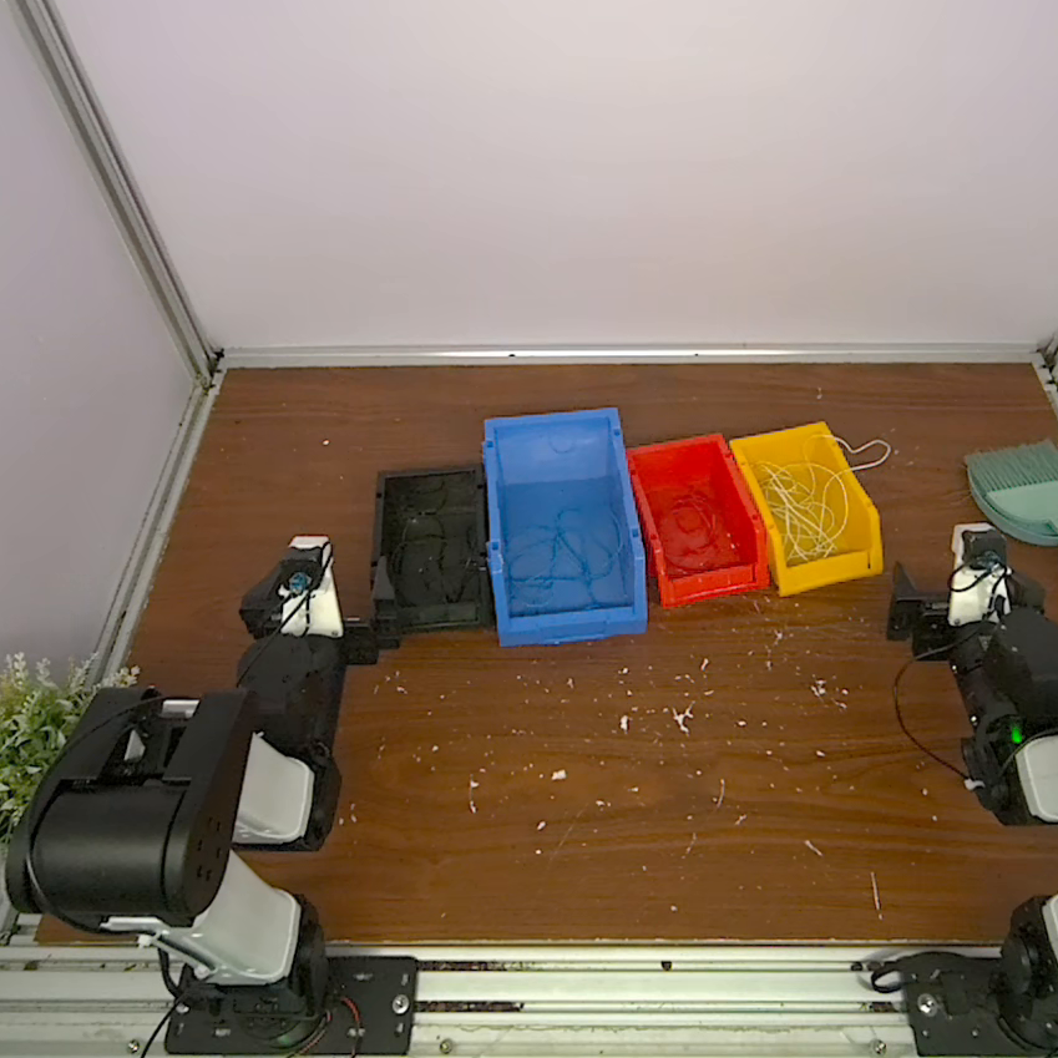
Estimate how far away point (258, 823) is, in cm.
62.0
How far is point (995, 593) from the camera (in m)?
0.80
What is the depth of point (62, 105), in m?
0.95
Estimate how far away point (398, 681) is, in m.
0.94
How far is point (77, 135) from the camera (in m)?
0.98
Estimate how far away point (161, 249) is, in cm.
113.1
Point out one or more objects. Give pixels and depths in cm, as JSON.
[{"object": "blue cable", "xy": [578, 557], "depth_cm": 103.7}, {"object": "red cable", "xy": [694, 533], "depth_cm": 105.4}, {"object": "green dustpan", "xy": [1018, 491], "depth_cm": 107.6}, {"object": "red plastic bin", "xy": [705, 543], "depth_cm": 104.1}, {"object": "black plastic bin", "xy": [434, 575], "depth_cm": 102.5}, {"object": "yellow plastic bin", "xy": [825, 530], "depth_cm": 104.5}]
